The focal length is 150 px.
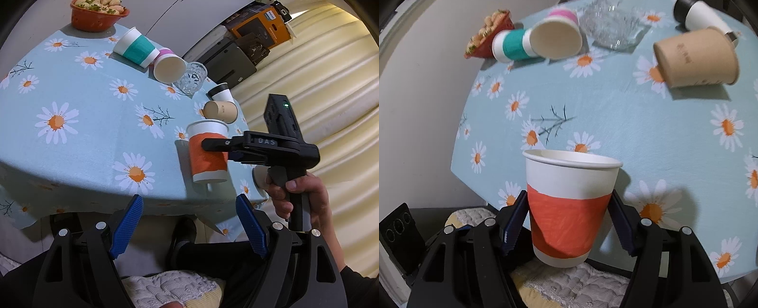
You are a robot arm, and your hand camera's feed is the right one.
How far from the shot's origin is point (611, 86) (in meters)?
0.163

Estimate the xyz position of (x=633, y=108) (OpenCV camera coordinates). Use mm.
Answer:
(71, -50, 148)

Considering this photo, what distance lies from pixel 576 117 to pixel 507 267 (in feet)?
1.295

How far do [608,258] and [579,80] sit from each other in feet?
0.727

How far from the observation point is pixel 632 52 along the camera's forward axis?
0.508ft

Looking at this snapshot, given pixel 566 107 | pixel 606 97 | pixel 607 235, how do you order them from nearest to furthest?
pixel 607 235 < pixel 606 97 < pixel 566 107

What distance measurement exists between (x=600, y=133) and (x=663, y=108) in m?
0.077

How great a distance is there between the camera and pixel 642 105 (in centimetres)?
14.3

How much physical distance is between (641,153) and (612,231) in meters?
0.085

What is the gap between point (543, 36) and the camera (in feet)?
0.524

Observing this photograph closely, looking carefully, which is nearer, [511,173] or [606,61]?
[606,61]

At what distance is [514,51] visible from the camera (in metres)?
0.204

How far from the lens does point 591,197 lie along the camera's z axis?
86mm

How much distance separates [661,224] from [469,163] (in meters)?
0.355

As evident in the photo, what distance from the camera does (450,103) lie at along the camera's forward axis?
486 mm

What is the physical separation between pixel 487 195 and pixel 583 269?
36.1cm

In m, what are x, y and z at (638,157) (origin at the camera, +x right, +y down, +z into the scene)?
(0.070, 0.003, 0.139)

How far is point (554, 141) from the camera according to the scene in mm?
186

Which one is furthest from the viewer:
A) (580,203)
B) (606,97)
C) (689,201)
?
(606,97)

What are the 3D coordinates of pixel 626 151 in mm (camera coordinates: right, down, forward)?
(59, -3, 146)

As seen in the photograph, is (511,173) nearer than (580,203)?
No

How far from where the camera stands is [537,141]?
0.650 ft
